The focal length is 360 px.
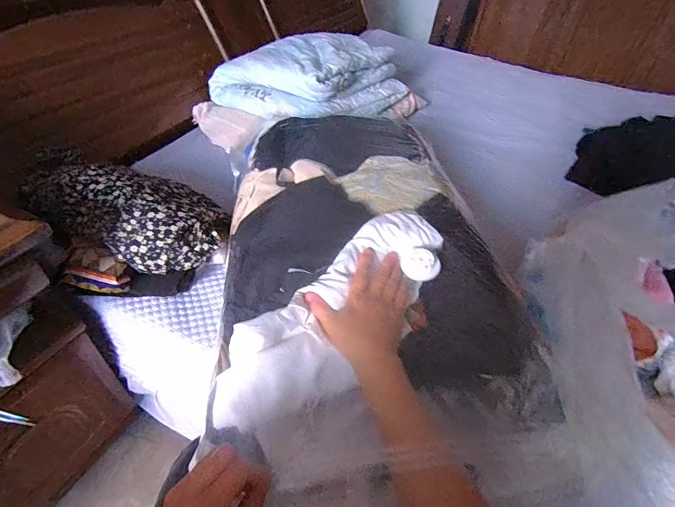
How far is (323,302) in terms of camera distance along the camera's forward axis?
0.487 m

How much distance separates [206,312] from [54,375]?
260mm

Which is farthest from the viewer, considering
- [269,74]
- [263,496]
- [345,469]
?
[269,74]

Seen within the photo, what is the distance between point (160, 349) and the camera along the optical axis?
986 millimetres

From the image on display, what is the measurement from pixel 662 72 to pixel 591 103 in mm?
619

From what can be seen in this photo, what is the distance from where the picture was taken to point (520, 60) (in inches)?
78.77

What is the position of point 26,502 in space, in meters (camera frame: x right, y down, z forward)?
(-0.574, 0.458, 0.675)

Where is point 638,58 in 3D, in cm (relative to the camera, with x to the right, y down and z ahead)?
(142.5, -92.3, 169.3)

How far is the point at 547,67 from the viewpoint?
1945mm

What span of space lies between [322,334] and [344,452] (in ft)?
0.450

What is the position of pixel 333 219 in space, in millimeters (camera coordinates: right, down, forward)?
(-8, -54, 560)

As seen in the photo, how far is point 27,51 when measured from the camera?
699mm

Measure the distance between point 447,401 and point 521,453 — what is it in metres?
0.132

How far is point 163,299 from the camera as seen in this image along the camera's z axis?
2.062 feet

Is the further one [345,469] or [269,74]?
[269,74]

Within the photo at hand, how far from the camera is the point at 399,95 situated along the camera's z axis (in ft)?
3.683

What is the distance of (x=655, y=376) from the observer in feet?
1.926

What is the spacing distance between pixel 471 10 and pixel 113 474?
257.7 cm

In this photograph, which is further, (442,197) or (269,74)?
(269,74)

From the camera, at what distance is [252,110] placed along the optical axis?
0.927 metres

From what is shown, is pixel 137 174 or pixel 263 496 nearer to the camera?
pixel 263 496

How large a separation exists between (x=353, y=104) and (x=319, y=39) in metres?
0.223

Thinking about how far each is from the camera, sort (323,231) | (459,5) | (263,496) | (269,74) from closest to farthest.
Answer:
(263,496) < (323,231) < (269,74) < (459,5)
